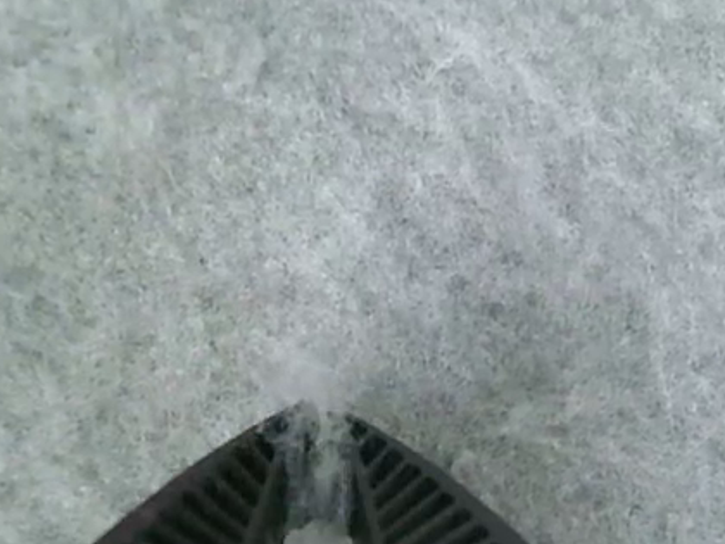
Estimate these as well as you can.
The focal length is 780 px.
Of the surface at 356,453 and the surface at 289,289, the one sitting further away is the surface at 289,289.
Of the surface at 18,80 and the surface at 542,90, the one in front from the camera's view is the surface at 18,80.
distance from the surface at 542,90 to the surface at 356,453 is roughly 0.124m
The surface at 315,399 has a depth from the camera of 0.164m.
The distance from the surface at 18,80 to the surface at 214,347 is 0.068m.
